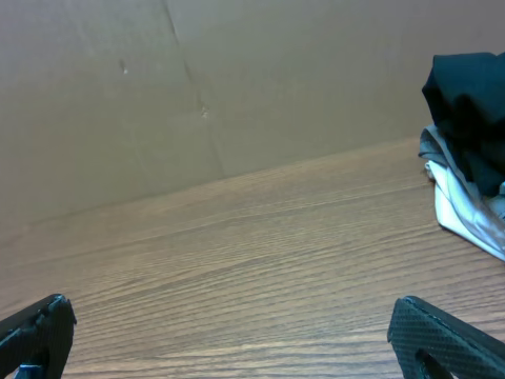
**How far ahead of your fingertips is the black cloth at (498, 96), counting only the way the gripper faces?**
7.2 in ahead.

**Does the end effector need a leftward or rightward shift to align with the black cloth?**
That's right.

